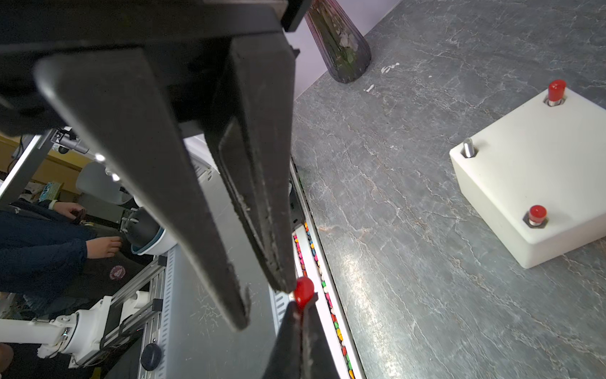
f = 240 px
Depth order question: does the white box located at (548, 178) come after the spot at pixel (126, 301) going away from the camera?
no

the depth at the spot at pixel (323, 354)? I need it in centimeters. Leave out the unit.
7.1

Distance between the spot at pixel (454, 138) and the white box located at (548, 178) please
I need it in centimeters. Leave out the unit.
18.1

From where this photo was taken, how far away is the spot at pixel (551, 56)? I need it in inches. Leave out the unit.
13.4

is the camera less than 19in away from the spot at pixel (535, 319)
yes

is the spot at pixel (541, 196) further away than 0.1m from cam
yes

